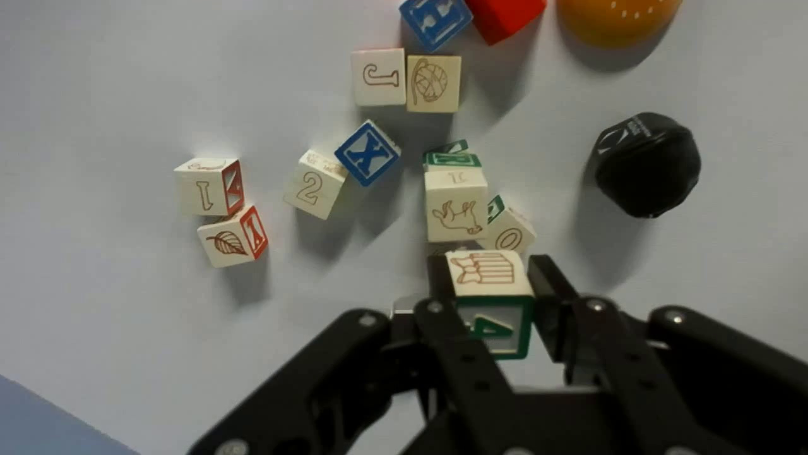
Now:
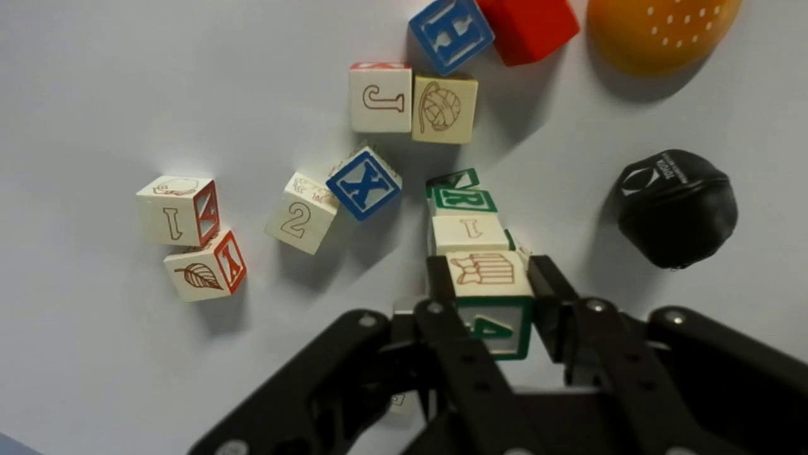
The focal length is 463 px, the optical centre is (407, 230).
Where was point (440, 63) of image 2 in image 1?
[428, 42]
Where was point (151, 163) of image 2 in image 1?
[184, 147]
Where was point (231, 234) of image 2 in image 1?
[254, 208]
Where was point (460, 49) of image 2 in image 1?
[444, 29]
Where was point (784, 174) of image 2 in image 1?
[749, 131]
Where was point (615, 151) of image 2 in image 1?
[591, 117]
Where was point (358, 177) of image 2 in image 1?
[362, 147]
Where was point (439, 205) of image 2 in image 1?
[431, 163]
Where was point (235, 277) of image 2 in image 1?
[258, 246]
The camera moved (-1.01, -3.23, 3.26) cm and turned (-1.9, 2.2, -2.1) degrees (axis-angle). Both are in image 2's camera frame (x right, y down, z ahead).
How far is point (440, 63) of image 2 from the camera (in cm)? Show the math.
Match in image 1: (428, 42)
Lens distortion: small
Corrected for the turn = (428, 42) rotated by (1.9, -2.2, 2.1) degrees = (418, 25)
Parallax in y = 25 - 63 = -38 px
Pixels from centre = 25 - 230 = -205 px
Depth = (focal length * move down - pixels from centre * move ahead) / parallax = (463 * (-3.23) - (-205) * 3.26) / (-38) = (-1495.49 - (-668.3)) / (-38) = -827.19 / (-38) = 21.8 cm
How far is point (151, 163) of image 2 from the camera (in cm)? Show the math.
Match in image 1: (184, 147)
Lens distortion: small
Corrected for the turn = (184, 147) rotated by (1.9, -2.2, 2.1) degrees = (164, 121)
Parallax in y = 121 - 163 = -42 px
Pixels from centre = 121 - 230 = -109 px
Depth = (focal length * move down - pixels from centre * move ahead) / parallax = (463 * (-3.23) - (-109) * 3.26) / (-42) = (-1495.49 - (-355.34)) / (-42) = -1140.15 / (-42) = 27.1 cm
